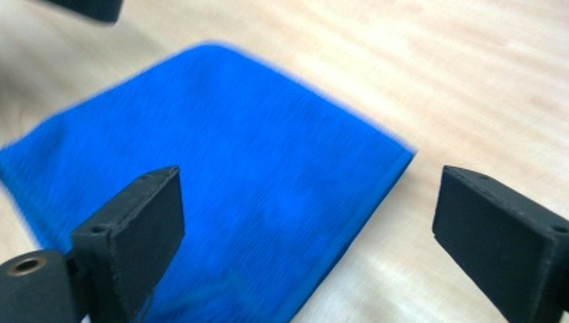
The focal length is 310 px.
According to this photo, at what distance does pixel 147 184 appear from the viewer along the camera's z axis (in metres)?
0.08

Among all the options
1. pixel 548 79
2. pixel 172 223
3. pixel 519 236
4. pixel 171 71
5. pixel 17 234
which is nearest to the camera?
pixel 519 236

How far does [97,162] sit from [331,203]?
0.12m

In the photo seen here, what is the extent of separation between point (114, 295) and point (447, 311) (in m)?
0.13

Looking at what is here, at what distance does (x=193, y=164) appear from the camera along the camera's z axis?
0.530ft

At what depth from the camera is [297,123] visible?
167 mm

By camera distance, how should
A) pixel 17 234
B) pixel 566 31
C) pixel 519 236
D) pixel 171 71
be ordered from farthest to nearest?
pixel 566 31
pixel 171 71
pixel 17 234
pixel 519 236

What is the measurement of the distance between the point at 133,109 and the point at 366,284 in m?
0.16

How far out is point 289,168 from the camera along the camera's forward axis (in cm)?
15.6

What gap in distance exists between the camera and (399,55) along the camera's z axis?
0.23 metres

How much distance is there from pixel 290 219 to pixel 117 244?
0.09 m

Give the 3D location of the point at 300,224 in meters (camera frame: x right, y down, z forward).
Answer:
(0.007, 0.029, 0.142)

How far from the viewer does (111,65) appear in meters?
0.23

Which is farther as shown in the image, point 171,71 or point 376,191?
point 171,71

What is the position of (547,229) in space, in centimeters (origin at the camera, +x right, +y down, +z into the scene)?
(5.2, 1.3, 6.1)

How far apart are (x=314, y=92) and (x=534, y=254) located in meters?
0.13

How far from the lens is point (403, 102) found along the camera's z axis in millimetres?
201

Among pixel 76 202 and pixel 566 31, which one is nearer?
pixel 76 202

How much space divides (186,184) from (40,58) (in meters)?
0.18

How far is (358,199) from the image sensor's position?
14.5 centimetres

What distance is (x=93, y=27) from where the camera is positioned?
0.26m

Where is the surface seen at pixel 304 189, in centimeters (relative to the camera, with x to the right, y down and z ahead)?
(1.0, 1.4, 15.0)

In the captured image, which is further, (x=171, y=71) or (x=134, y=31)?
(x=134, y=31)
